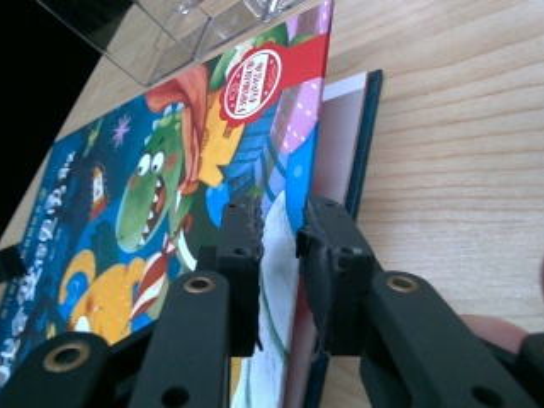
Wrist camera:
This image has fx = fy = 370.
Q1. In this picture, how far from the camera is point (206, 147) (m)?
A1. 0.160 meters

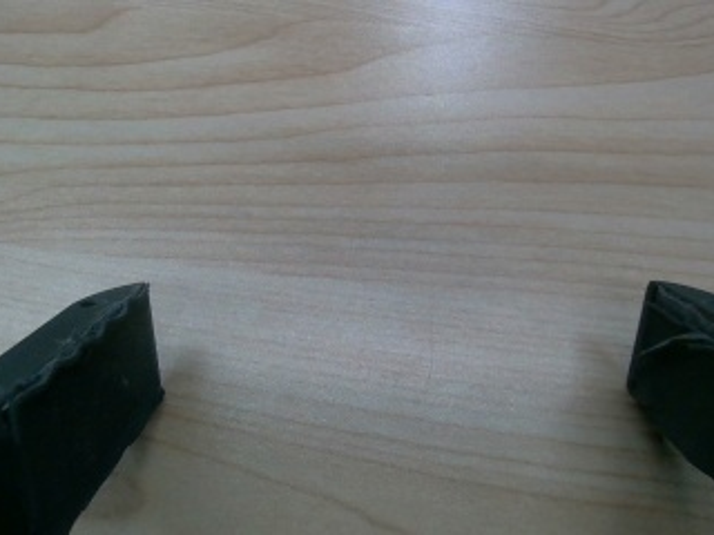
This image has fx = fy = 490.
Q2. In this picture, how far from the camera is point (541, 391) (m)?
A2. 0.098 meters

